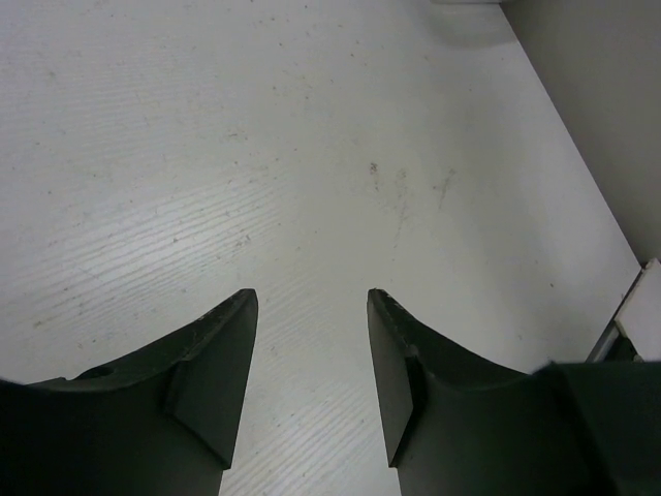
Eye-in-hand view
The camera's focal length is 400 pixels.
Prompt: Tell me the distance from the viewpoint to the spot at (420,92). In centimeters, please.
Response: 39.1 centimeters.

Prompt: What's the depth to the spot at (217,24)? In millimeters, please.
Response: 284 millimeters.

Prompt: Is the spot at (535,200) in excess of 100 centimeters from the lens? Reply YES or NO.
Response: NO.

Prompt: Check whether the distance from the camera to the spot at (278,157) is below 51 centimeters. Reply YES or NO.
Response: YES.

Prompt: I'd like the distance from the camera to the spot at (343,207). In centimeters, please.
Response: 29.9 centimeters.

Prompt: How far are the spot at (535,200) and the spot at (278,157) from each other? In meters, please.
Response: 0.320 meters.

